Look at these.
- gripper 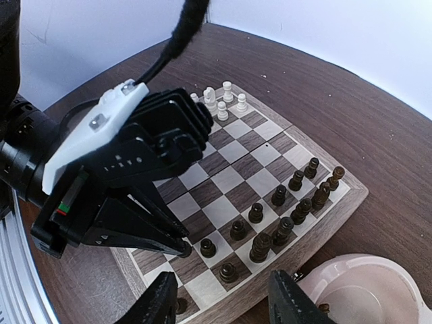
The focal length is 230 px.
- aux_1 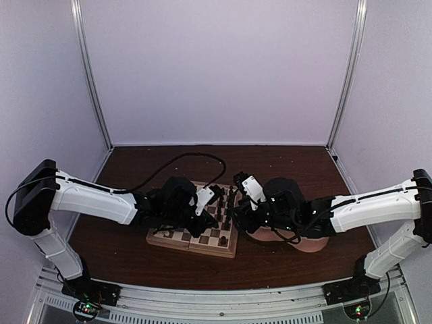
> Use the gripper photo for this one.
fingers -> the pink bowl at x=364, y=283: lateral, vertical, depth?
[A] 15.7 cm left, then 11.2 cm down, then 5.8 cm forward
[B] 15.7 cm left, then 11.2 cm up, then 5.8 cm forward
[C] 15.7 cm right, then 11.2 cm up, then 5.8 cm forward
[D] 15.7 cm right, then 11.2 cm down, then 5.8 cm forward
D
